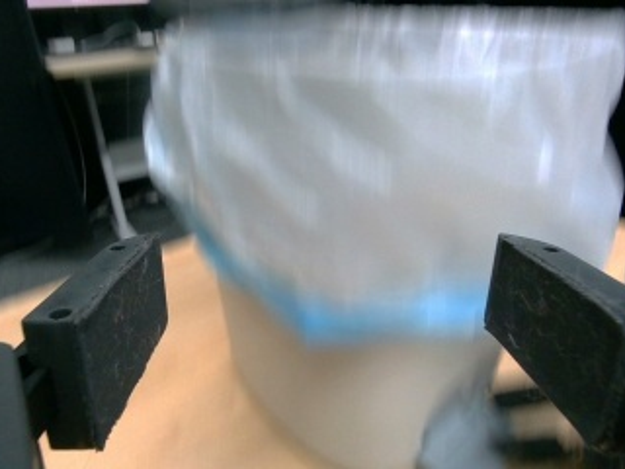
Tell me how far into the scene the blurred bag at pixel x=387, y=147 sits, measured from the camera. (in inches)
5.8
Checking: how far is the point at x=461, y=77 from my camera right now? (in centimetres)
14.2
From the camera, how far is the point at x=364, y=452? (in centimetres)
24.9
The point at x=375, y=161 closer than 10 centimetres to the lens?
No
